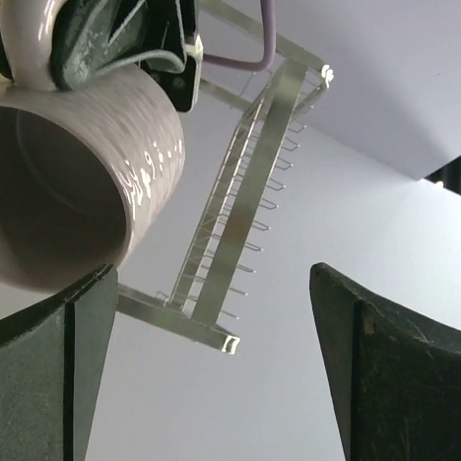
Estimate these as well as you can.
Prompt: Coming at the mug from the side opposite the gripper: is that from the left or right in the image?
Response: left

Prompt: Scanning this image left to right, as in English, would you reach the handle before or after the centre?
Response: before

Prompt: Suppose a lens blur is added that grows stronger with distance from the camera. Which of the handle or the mug would be more blurred?
Response: the mug

Prompt: Suppose the mug gets nudged to the right in the picture; would it end up more centred?
Response: yes

Prompt: If you ran a tape measure from the lens to each object, which of the handle or the mug would give the smaller reading?
Response: the handle

Prompt: Suppose two copies of the handle slid sideways at the same speed in opposite directions. Which way, right or left, is the one that exits the photo last going?
Response: right

